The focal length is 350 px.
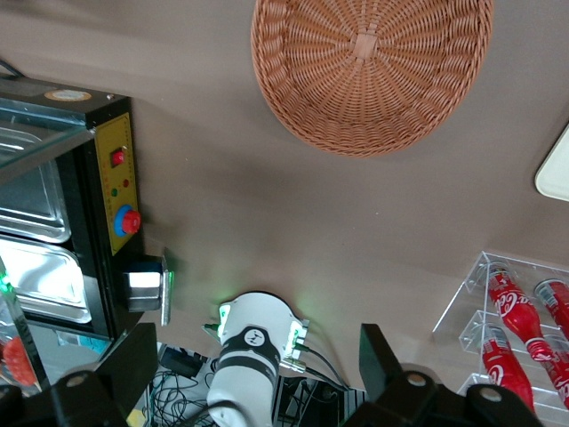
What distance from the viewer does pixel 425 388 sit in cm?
10.0

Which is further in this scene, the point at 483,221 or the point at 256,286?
the point at 256,286

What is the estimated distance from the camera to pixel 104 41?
527mm

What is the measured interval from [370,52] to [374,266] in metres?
0.380

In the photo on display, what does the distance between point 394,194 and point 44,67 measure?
2.024ft

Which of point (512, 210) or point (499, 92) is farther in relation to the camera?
point (512, 210)

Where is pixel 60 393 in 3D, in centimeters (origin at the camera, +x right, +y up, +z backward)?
(-6.6, -5.1, -9.9)

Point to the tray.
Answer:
[556,169]

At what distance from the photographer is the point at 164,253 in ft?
2.389

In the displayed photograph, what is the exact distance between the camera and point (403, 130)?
0.492 m

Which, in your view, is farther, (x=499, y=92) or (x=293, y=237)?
(x=293, y=237)

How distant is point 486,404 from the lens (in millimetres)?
92

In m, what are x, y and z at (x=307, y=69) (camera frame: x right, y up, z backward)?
(0.029, 0.215, -0.498)

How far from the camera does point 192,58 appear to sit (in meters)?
0.522

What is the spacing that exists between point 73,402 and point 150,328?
50mm

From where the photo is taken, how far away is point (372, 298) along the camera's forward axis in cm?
71.2

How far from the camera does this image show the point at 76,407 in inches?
3.62

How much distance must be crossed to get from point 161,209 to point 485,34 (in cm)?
58.6

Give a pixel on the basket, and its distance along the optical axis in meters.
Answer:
[373, 62], 0.484 meters
